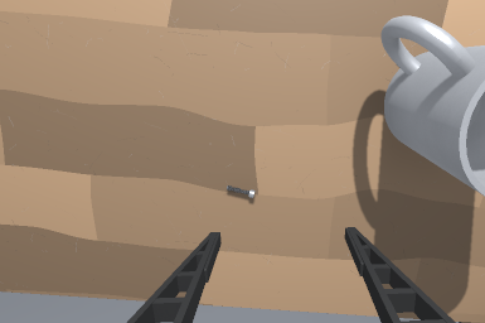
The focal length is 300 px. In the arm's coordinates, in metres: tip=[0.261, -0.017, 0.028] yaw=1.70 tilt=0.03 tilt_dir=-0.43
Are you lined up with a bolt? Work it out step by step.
Bolt: pixel (241, 191)
Going straight down, the gripper lands at: (283, 173)
Gap right in the picture ≈ -0.033 m
Gap up in the picture ≈ -0.013 m
Picture right, in the arm's axes = (cos(yaw), sin(yaw)) = (cos(1.70), sin(1.70)) = (-0.129, 0.992)
Picture up, in the arm's axes = (-sin(yaw), cos(yaw)) = (-0.992, -0.129)
Move = gap right × picture right + gap up × picture up = -0.033 × (-0.129, 0.992) + (-0.013) × (-0.992, -0.129) = (0.017, -0.031) m
Goal = tip + move = (0.261, -0.017) + (0.017, -0.031) = (0.278, -0.048) m
Distance to move = √(0.017² + (-0.031)²) = 0.035 m
Lined up (within 0.02 m)? 0.035 ≥ 0.02, so no
